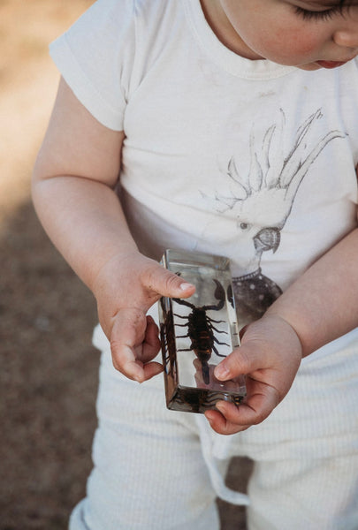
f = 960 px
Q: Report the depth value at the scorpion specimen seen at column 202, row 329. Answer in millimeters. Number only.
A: 647
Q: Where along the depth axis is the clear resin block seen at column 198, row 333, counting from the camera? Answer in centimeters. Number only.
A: 64.2
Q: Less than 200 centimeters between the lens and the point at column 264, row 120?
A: yes
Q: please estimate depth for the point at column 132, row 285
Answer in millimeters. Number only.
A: 645
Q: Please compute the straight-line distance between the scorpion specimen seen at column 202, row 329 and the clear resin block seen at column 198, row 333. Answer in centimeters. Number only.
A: 0.6
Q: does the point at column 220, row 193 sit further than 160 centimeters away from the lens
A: no
